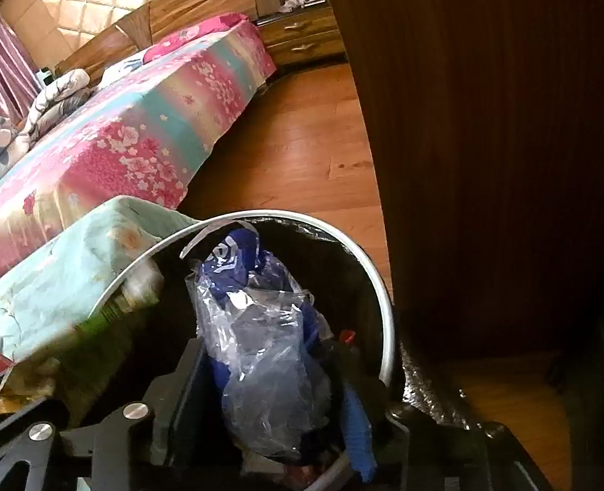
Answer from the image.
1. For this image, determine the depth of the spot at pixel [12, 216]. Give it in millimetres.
638 mm
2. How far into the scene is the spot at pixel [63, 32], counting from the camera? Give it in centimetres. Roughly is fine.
180 cm
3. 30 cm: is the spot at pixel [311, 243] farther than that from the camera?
no
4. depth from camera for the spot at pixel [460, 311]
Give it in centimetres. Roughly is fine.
42 cm
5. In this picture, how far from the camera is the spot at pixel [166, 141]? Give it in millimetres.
942 mm
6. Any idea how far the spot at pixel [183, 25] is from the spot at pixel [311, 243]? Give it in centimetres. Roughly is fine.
228 cm
